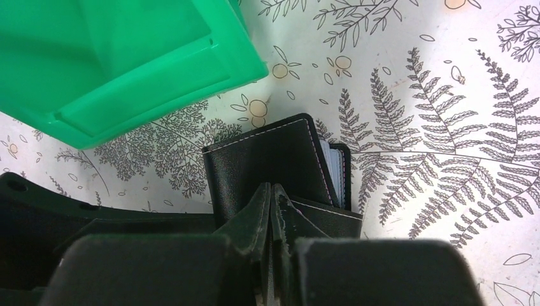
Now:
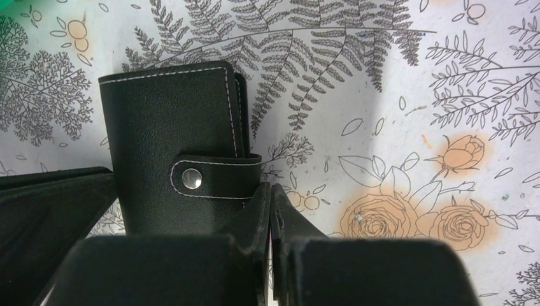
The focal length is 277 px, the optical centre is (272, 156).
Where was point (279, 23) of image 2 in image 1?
[468, 149]
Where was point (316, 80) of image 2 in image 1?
[492, 208]
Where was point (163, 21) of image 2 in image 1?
[347, 120]
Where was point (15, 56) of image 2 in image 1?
[191, 117]
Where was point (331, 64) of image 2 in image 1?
[513, 198]
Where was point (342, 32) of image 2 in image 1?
[534, 172]
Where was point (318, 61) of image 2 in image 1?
[499, 192]
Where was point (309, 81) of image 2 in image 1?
[484, 208]
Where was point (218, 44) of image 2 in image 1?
[397, 154]
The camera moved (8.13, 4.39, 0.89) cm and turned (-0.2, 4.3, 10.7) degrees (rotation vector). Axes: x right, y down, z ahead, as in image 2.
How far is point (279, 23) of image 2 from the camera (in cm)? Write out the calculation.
Same point in image 1: (468, 149)
Lens distortion: small
Corrected for the turn = (468, 149) rotated by (0.2, -4.3, -10.7) degrees = (434, 116)
Shift in x = 434 - 279 = 155 px
Pixels from centre = 434 - 272 = 162 px
Depth = (focal length * move right - pixels from centre * move ahead) / shift = (277 * 8.13 - 162 * 0.89) / 155 = (2252.01 - 144.18) / 155 = 2107.83 / 155 = 13.6 cm
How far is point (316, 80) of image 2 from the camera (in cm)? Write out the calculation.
Same point in image 1: (492, 208)
Lens distortion: small
Corrected for the turn = (492, 208) rotated by (0.2, -4.3, -10.7) degrees = (465, 167)
Shift in x = 465 - 316 = 149 px
Pixels from centre = 465 - 272 = 193 px
Depth = (focal length * move right - pixels from centre * move ahead) / shift = (277 * 8.13 - 193 * 0.89) / 149 = (2252.01 - 171.77) / 149 = 2080.24 / 149 = 14.0 cm
